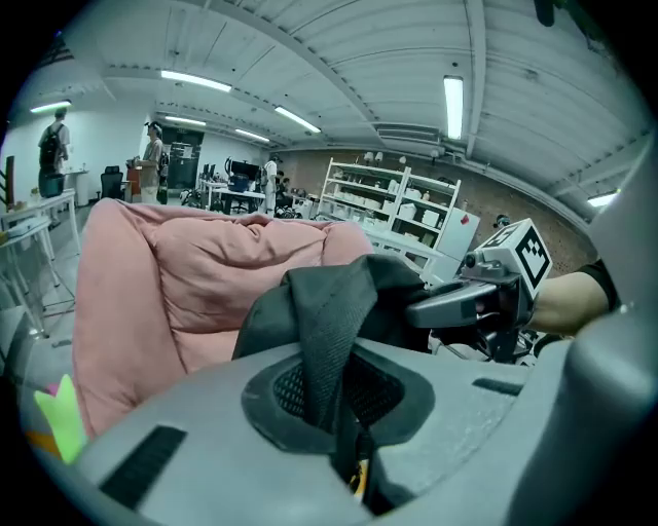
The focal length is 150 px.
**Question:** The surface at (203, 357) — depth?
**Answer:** 216 mm.

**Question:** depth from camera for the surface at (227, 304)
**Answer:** 256 mm.

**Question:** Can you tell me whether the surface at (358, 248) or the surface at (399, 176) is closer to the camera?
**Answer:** The surface at (358, 248).

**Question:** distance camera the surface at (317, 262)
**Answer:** 402 mm.

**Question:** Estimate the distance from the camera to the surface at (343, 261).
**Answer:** 432 mm.

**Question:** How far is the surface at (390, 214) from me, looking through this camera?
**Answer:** 3072 mm.

